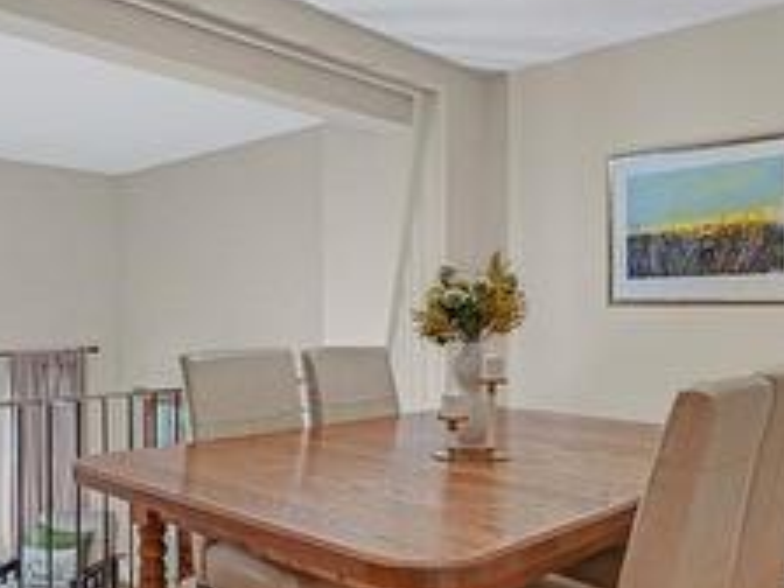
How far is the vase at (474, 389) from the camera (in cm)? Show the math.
Edges: (469, 342), (476, 449)
Actual size ≈ 28.8 cm
Size in pixels = sqrt((476 - 469)^2 + (449 - 342)^2) = 107 px
Focal length ≈ 800 px
Depth = focal length * actual size / size in pixels = 800 * 28.8 / 107 = 215.3 cm
